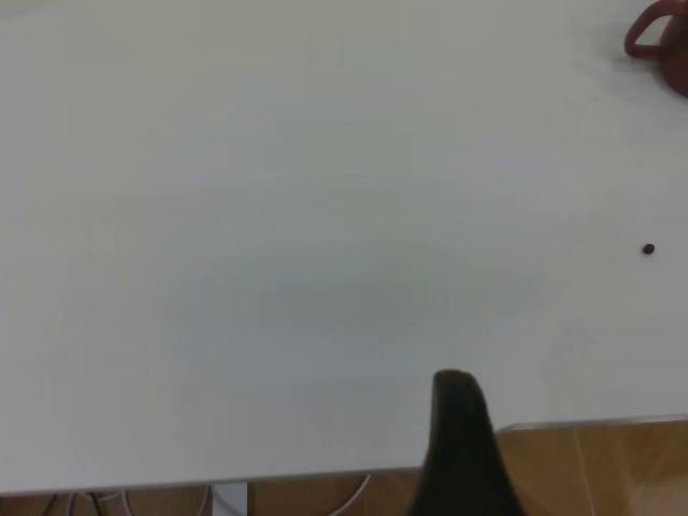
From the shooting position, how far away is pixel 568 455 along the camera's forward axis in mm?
1154

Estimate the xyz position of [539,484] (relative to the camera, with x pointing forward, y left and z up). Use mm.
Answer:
(1135, -321, -374)

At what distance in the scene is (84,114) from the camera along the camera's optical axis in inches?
23.10

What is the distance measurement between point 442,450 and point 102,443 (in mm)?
424

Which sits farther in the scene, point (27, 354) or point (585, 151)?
point (585, 151)

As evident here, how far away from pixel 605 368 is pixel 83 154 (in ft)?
1.50

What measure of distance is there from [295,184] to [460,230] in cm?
14.3

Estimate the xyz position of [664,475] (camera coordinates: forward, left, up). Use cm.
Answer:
(114.0, -53.7, -36.0)

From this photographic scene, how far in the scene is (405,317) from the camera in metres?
0.50

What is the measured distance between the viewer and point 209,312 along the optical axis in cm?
50.5

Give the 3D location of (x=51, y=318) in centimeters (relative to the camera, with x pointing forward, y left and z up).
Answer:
(50.4, 22.8, -4.0)

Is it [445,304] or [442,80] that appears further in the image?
[442,80]

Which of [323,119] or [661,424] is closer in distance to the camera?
[661,424]

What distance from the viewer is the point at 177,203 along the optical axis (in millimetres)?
547

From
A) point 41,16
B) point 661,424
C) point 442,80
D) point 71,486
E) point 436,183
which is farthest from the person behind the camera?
point 41,16

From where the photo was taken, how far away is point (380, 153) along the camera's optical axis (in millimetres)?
565

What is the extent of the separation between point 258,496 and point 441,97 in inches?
32.11

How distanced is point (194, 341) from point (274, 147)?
0.18 metres

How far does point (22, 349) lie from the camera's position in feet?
1.62

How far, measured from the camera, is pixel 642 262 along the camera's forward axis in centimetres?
51.7

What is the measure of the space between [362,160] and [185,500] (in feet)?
2.56

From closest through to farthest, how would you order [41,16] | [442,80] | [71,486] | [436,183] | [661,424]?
[71,486] → [661,424] → [436,183] → [442,80] → [41,16]

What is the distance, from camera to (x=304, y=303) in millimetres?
507
